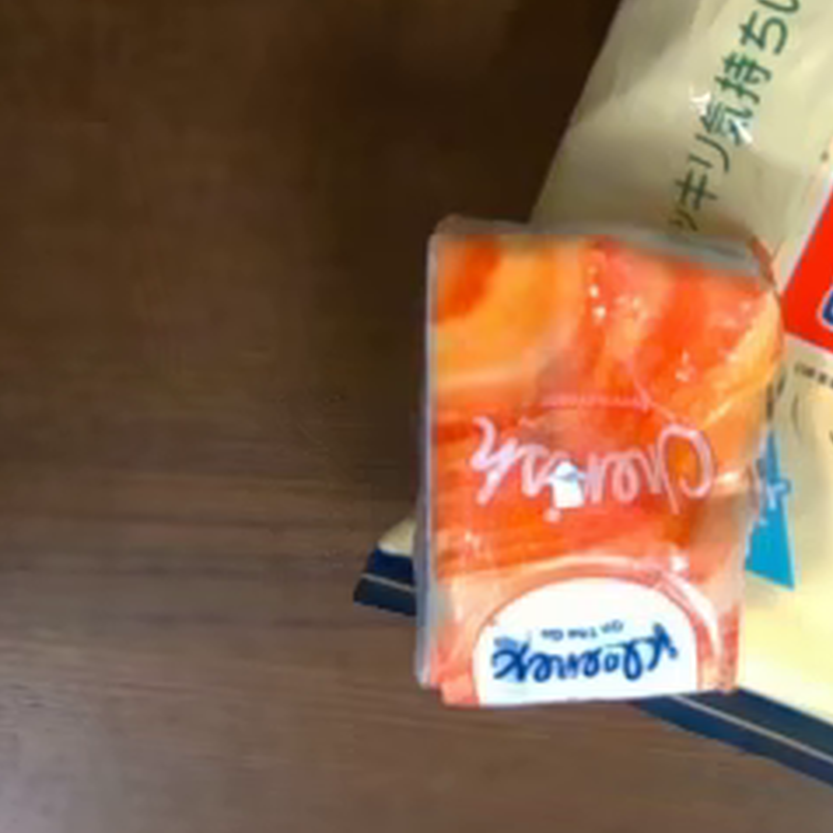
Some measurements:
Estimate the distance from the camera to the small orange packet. Roughly 17.1 centimeters.
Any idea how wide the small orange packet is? Roughly 5.2 centimeters.
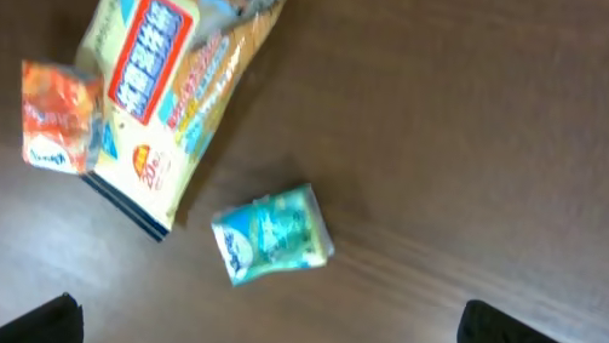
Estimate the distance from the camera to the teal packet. Roughly 26.2 centimeters.
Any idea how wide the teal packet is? Roughly 5.1 centimeters.
